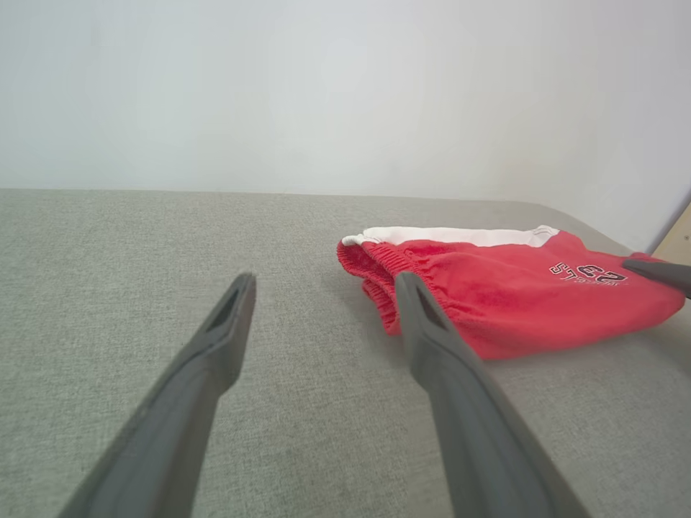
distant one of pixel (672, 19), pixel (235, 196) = pixel (672, 19)
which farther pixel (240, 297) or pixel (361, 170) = pixel (361, 170)
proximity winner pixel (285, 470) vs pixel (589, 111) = pixel (285, 470)
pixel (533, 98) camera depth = 713 mm
